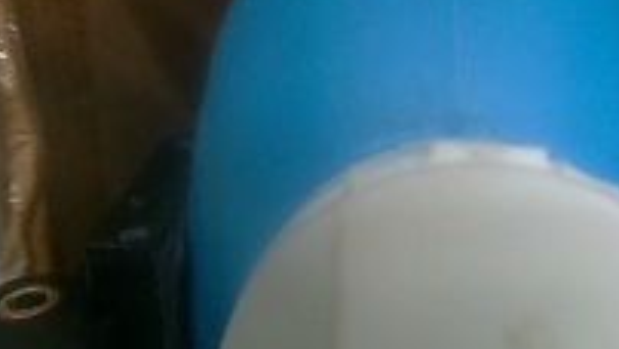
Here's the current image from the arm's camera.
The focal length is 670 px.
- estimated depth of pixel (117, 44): 9 cm
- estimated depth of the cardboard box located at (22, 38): 7 cm
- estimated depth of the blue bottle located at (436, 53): 7 cm
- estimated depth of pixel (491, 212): 6 cm
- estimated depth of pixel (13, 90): 7 cm
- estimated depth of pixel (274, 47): 8 cm
